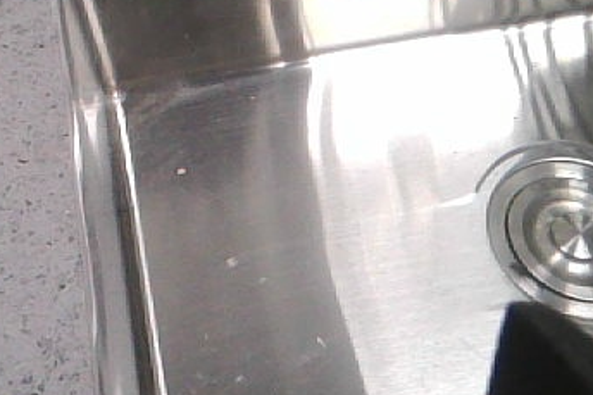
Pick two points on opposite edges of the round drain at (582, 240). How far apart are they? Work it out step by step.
Actual size ≈ 10.4 cm
Edge pixels: (582, 159), (582, 318)
Size in the image = 318 − 159 = 159 px
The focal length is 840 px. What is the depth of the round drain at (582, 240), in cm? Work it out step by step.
Depth = focal length × actual size ÷ size in the image = 840 × 10.4 ÷ 159 = 54.9 cm
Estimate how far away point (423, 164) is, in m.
0.554
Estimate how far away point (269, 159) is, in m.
0.556
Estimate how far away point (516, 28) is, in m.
0.601
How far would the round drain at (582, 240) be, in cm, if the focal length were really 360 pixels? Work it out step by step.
Depth = focal length × actual size ÷ size in the image = 360 × 10.4 ÷ 159 = 23.5 cm
